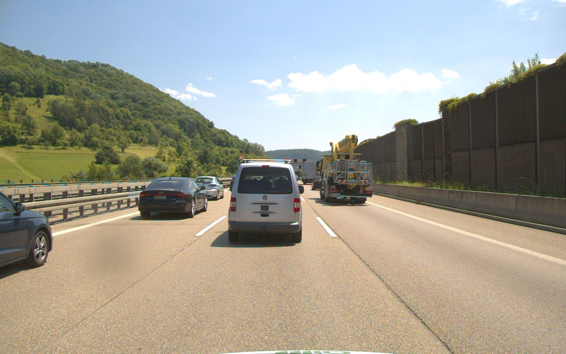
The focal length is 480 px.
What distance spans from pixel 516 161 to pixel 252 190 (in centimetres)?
1557

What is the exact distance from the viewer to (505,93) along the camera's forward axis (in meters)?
22.4

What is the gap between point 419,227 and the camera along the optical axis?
1481cm

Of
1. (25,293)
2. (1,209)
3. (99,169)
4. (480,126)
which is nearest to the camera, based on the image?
(25,293)

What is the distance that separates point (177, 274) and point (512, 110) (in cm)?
1918

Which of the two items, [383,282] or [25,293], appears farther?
[383,282]

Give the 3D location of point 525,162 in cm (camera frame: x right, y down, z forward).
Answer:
(1030, -46, 2064)

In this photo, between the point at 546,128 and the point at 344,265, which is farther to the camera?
the point at 546,128

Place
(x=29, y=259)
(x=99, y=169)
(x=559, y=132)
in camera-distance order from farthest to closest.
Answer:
1. (x=99, y=169)
2. (x=559, y=132)
3. (x=29, y=259)

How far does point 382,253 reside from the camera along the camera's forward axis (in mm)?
9715

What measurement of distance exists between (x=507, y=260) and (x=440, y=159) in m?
28.3

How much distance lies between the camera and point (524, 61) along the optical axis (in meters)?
24.1

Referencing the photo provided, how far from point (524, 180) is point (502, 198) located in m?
3.11

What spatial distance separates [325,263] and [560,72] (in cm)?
1441

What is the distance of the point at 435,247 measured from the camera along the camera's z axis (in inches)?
412

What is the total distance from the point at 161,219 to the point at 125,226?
2.46 m

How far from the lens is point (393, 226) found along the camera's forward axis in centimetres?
1489

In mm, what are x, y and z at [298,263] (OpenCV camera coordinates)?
(187, 1499, 8353)

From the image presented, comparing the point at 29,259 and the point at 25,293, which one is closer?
the point at 25,293

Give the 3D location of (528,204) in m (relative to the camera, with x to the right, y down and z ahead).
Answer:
(8.34, 1.00, 16.47)

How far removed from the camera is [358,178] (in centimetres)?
2681

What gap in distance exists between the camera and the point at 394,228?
46.9ft

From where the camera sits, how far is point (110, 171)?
78.5 meters
